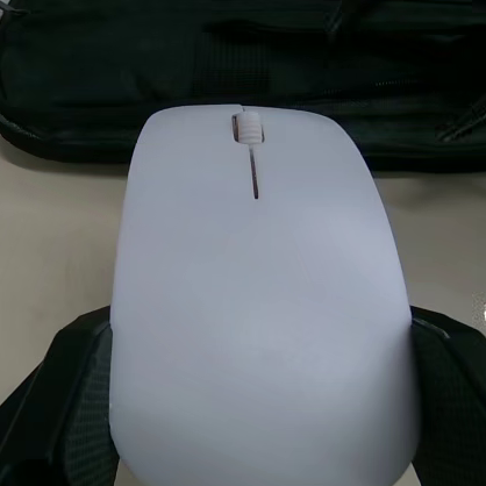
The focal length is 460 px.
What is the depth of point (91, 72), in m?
0.225
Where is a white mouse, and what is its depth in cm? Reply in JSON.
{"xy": [264, 392], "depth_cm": 7.5}
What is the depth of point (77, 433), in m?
0.063
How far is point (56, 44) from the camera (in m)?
0.241
